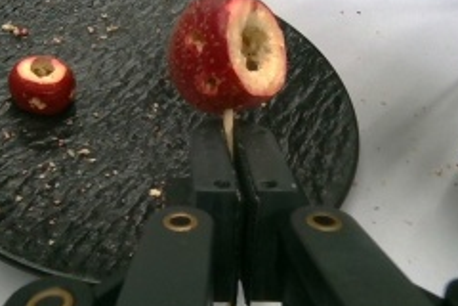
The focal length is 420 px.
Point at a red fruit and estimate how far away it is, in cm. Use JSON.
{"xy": [41, 79], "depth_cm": 18.5}
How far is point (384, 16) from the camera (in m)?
0.329
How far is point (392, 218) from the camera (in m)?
0.195
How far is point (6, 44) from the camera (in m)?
0.217
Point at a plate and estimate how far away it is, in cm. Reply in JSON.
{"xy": [42, 184], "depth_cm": 16.5}
